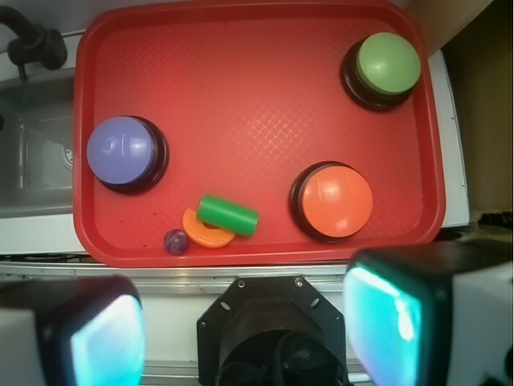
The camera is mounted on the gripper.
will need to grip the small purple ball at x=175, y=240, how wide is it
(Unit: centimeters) 2.7 centimeters.
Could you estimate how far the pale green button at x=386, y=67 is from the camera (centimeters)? 28.9 centimeters.
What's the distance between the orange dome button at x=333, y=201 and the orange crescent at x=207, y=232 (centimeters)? 14.0 centimeters.
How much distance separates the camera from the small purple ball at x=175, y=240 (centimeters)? 29.1 centimeters.
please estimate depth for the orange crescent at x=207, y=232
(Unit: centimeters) 29.7 centimeters.
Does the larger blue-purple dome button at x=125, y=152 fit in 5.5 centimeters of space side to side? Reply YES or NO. NO.
